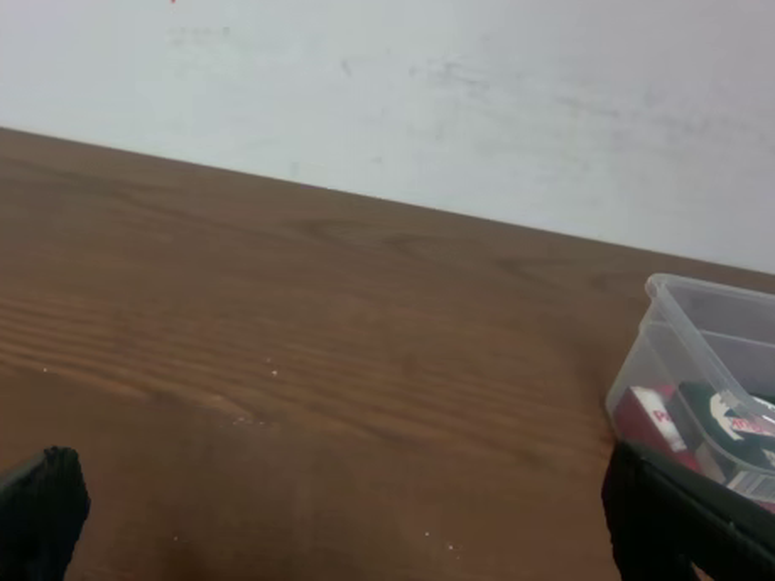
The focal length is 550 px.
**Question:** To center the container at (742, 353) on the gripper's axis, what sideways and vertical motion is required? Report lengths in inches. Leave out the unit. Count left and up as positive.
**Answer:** [-10.8, -5.2]

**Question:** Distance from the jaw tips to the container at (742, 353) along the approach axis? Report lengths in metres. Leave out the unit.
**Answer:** 0.234

